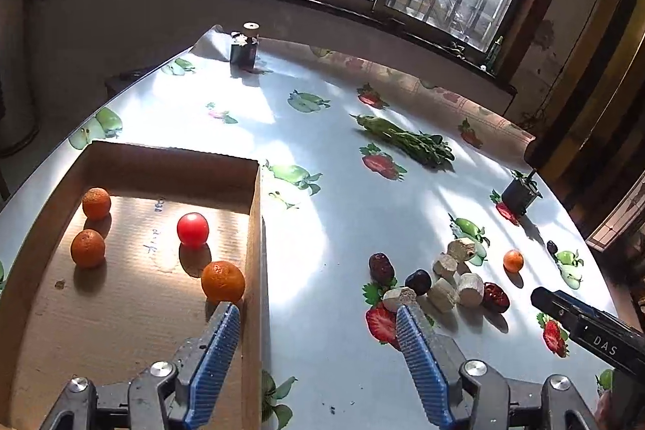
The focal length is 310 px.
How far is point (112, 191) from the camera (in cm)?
27.0
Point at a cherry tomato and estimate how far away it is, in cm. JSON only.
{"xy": [191, 228], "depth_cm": 24.6}
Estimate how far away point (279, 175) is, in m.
0.367
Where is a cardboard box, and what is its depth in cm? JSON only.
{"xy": [102, 323], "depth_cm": 18.7}
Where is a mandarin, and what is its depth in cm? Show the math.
Position in the image: (221, 278)
Opposite edges: (201, 281), (245, 281)
Size in pixels = 245 - 201 = 44 px
Actual size ≈ 3.4 cm
Distance = focal length * actual size / size in pixels = 310 * 3.4 / 44 = 24.0 cm
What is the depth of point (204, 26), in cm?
107.4
